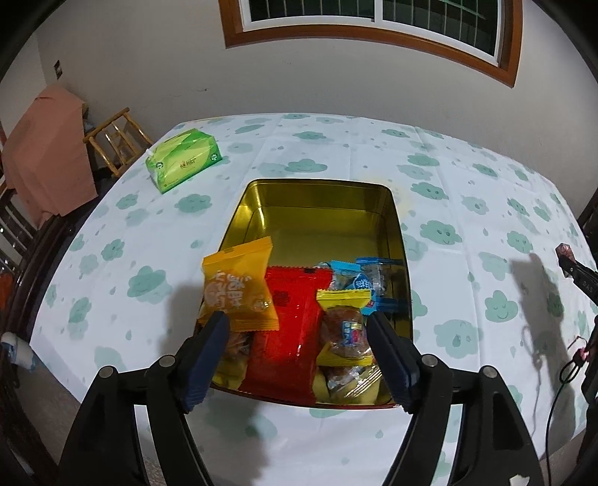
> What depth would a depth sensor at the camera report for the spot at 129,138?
About 123.6 centimetres
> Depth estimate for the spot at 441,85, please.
About 74.6 centimetres
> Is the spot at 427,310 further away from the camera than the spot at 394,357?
Yes
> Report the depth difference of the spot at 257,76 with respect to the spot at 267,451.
About 78.6 centimetres
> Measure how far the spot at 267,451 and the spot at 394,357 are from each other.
About 16.7 centimetres
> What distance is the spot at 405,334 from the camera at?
About 16.8 centimetres
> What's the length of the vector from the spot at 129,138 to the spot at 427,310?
About 198.5 centimetres
